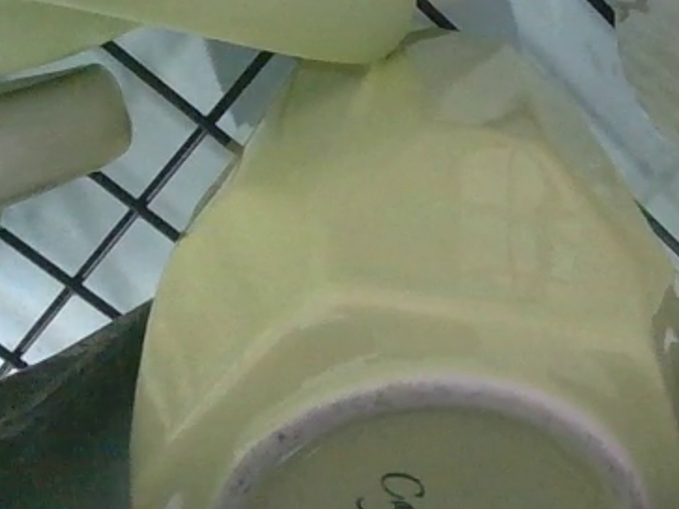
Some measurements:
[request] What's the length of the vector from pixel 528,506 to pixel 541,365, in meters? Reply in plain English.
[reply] As the crow flies, pixel 528,506 to pixel 541,365 is 0.015 meters.
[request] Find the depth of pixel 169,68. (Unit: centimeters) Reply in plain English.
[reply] Pixel 169,68 sits 18.4 centimeters from the camera.
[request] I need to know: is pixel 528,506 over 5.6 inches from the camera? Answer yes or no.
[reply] No.
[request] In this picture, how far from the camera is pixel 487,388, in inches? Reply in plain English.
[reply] The range from the camera to pixel 487,388 is 2.9 inches.
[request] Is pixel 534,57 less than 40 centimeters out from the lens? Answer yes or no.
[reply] Yes.
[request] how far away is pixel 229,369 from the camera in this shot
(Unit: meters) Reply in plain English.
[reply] Relative to the camera, pixel 229,369 sits at a depth of 0.081 meters.
